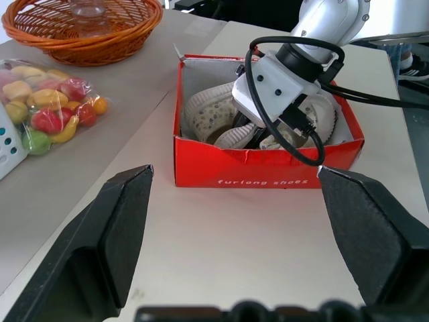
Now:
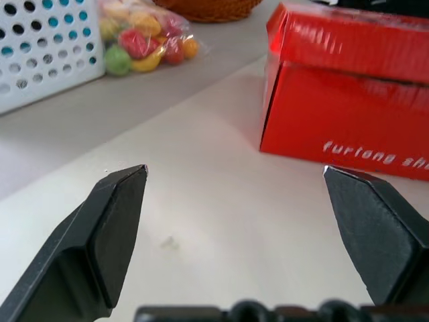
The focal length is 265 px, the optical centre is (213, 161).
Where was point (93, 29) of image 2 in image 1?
[6, 125]
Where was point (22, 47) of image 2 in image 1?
out of view
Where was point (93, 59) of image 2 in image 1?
[14, 149]
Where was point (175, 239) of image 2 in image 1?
[140, 289]
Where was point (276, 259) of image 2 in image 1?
[210, 277]
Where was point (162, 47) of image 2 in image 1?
[75, 117]
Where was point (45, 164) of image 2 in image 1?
[11, 266]
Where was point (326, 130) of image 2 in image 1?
[223, 173]
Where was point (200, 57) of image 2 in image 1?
[110, 109]
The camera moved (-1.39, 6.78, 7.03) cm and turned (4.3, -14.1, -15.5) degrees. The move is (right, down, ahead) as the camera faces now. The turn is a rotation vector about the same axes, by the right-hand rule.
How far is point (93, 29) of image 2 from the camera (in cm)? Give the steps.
Match in image 1: (6, 125)
Lens distortion: too large to triangulate
Depth ≈ 26.3 cm
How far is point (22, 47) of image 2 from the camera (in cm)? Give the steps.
Match in image 1: out of view, so can't triangulate
Depth ≈ 22.4 cm
